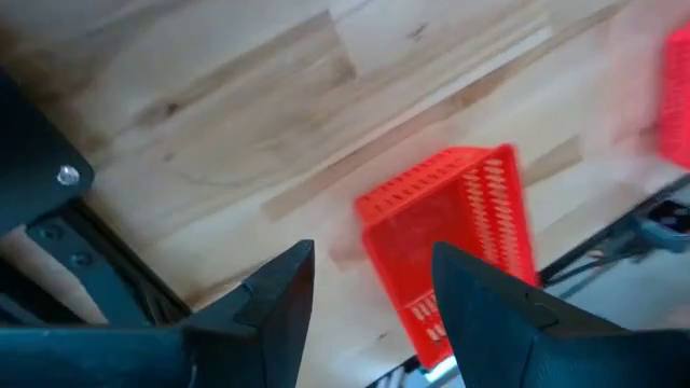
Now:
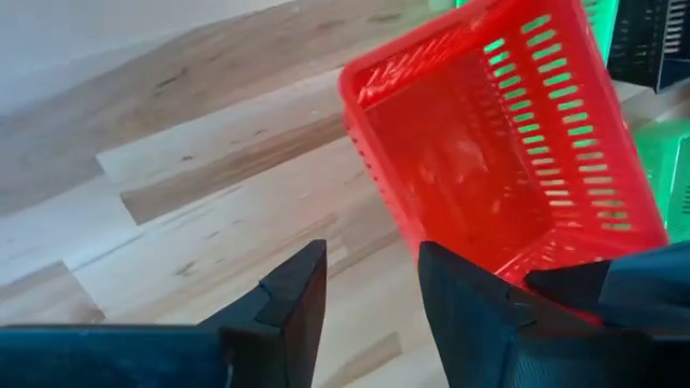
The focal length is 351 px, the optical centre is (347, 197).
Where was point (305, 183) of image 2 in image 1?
out of view
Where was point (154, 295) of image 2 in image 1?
[392, 58]
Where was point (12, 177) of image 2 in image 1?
out of view
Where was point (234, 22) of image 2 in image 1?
out of view
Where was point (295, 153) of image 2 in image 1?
out of view
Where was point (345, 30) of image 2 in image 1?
out of view
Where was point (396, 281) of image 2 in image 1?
[587, 77]
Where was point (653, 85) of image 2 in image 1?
out of view
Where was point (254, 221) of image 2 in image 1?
out of view
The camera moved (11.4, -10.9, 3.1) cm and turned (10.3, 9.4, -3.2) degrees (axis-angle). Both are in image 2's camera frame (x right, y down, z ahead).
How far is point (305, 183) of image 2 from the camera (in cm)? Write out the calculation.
In image 1: out of view, so can't triangulate
Depth by eye ≈ 24.3 cm
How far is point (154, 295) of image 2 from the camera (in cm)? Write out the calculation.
In image 1: (392, 58)
Lens distortion: small
Without the rotation = (392, 58) rotated by (-10.3, -9.4, 3.2) degrees = (339, 129)
Disparity in x = 339 - 154 = 185 px
Pixels from centre = 339 - 347 = -8 px
Depth = (focal length × move right - pixels from centre × move ahead) / disparity = (351 × 11.4 - (-8) × 3.1) / 185 = (4001.4 - (-24.8)) / 185 = 4026.2 / 185 = 21.8 cm
